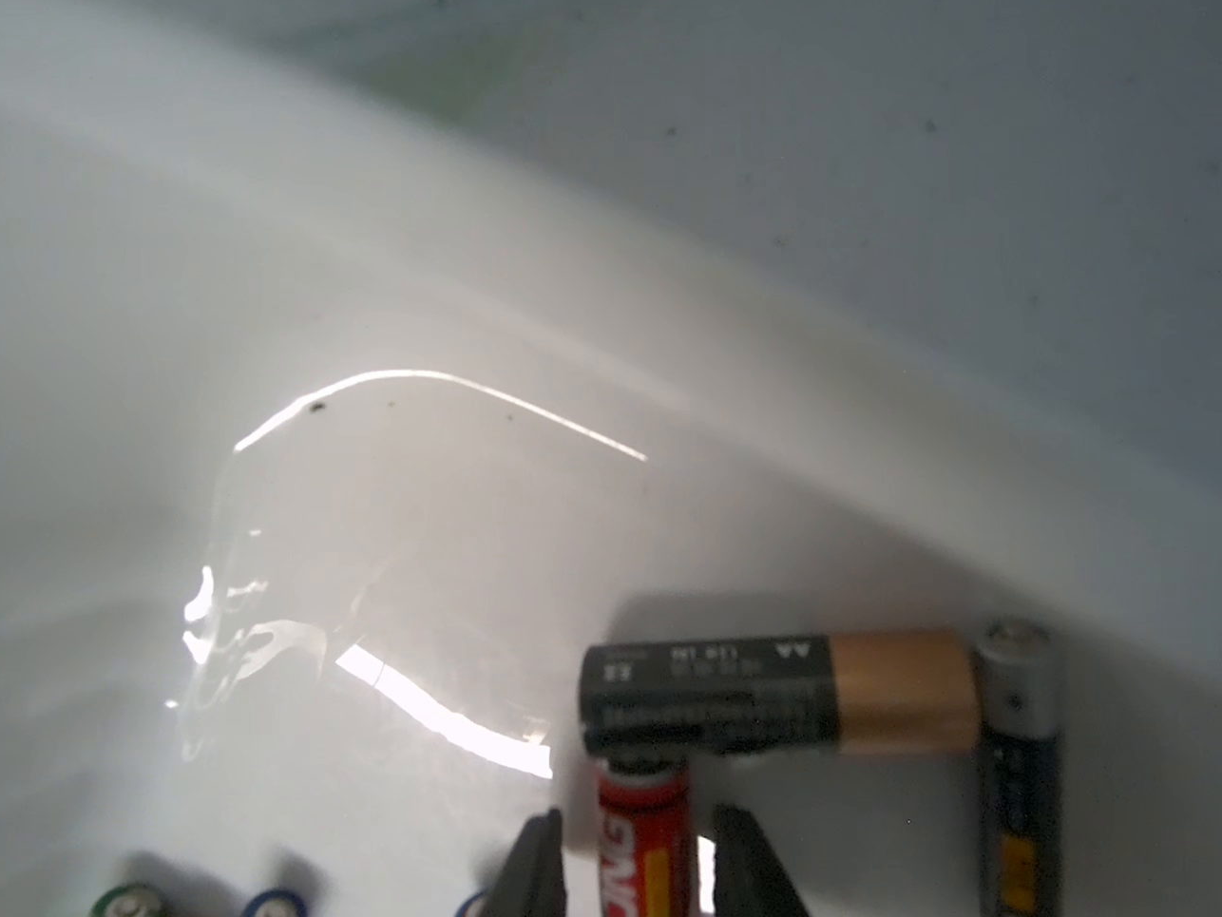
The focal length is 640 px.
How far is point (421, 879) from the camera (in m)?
0.108
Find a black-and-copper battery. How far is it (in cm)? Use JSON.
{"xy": [779, 694], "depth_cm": 8.2}
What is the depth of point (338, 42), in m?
0.088
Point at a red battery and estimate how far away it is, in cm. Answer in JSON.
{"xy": [646, 881], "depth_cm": 8.5}
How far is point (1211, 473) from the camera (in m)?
0.080
